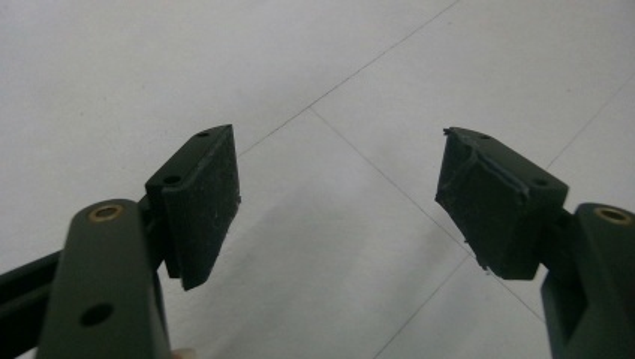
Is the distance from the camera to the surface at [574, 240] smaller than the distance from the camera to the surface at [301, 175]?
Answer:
Yes.
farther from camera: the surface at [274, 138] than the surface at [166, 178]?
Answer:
Yes.
